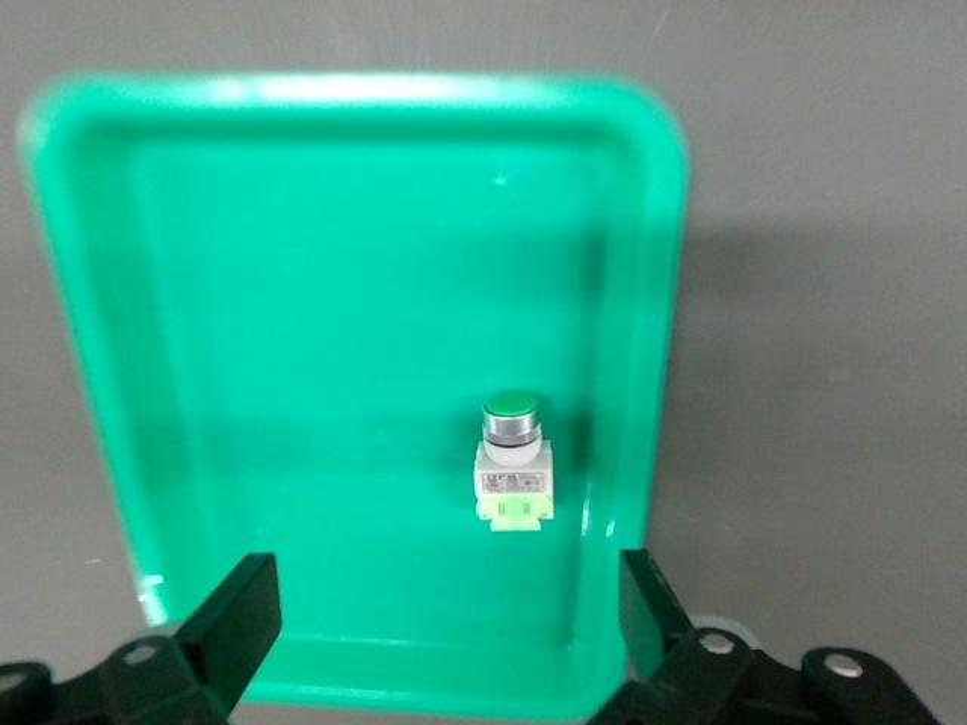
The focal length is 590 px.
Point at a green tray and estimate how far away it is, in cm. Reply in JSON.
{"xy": [227, 272], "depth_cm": 27.5}
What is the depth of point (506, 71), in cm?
23.6
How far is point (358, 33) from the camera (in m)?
0.235
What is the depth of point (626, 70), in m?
0.233
